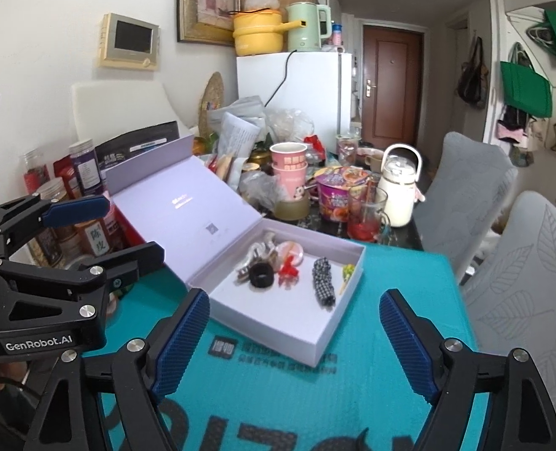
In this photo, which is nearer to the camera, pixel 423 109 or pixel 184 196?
pixel 184 196

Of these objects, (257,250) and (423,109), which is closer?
(257,250)

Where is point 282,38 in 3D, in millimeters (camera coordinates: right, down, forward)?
(4, -827, 934)

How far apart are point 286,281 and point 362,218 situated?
0.204 m

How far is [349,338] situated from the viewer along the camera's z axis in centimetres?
34.8

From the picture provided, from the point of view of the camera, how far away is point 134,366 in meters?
0.063

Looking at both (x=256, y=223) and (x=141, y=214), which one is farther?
(x=256, y=223)

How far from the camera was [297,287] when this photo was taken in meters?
0.441

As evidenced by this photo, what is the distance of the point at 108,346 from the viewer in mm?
333

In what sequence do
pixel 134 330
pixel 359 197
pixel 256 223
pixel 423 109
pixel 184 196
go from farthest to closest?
pixel 423 109 > pixel 359 197 > pixel 256 223 > pixel 184 196 > pixel 134 330

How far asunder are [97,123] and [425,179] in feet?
10.521

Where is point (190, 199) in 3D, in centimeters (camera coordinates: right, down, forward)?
(-17.0, -4.9, 48.3)

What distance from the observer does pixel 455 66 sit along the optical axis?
6.584ft

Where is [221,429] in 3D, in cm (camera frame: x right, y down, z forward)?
(-7.3, 24.8, 23.9)

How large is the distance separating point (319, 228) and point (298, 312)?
0.267 m

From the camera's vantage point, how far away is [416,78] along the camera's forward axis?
297.5 cm

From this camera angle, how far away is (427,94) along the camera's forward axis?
9.509 feet

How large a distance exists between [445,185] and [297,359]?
0.810 metres

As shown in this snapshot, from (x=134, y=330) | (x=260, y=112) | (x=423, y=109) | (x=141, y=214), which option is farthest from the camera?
(x=423, y=109)

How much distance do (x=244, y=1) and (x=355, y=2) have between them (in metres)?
2.242

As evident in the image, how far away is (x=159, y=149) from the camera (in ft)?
1.512

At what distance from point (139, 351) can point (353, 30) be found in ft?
13.334

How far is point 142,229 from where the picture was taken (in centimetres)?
40.3
